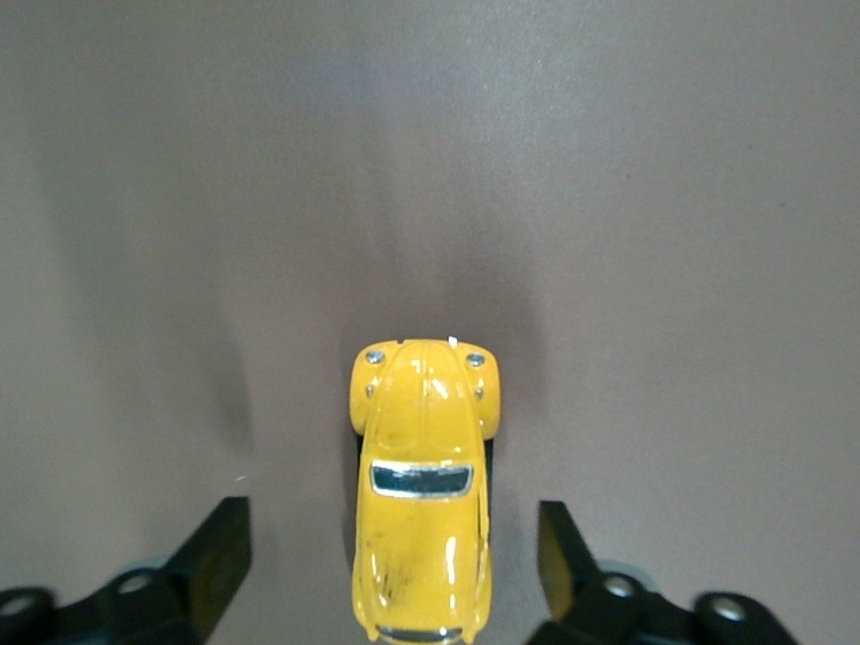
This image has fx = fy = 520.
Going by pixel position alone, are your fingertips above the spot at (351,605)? Yes.
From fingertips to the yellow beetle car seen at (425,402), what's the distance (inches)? Close to 1.5 in.
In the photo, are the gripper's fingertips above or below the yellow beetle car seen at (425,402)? In the photo, the gripper's fingertips are below the yellow beetle car seen at (425,402).
